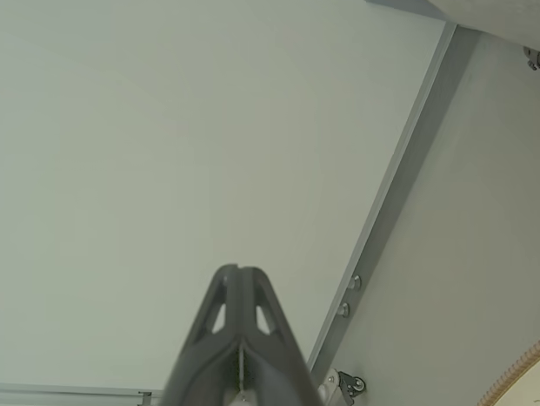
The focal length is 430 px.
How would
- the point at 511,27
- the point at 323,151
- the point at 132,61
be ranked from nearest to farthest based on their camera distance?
the point at 511,27 < the point at 132,61 < the point at 323,151

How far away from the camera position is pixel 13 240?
82.0 cm

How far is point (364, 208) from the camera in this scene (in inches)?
36.65

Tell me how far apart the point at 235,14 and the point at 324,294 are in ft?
2.069

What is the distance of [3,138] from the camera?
0.730 metres

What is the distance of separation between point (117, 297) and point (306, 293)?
1.468ft

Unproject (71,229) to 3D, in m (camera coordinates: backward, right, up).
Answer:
(-0.835, -0.403, -0.050)

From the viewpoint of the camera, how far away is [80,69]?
71.2cm

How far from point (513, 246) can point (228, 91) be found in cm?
52.1

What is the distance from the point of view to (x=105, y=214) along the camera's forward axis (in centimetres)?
83.3

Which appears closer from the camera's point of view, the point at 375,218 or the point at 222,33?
the point at 222,33

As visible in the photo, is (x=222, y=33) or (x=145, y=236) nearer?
(x=222, y=33)

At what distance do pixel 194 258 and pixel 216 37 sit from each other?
43.2 centimetres

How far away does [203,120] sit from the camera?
787mm

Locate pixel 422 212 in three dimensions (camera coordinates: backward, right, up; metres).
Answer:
(-0.907, 0.309, -0.021)

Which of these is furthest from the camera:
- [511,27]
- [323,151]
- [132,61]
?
[323,151]

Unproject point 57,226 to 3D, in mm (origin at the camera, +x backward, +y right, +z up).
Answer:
(-825, -428, -44)

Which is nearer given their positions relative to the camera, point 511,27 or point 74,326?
point 511,27

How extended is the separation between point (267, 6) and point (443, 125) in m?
0.409

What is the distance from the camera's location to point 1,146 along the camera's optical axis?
73.6 cm

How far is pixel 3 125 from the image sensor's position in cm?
72.3

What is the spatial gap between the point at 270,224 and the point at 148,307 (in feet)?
1.146

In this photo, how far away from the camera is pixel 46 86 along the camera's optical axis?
2.337 feet
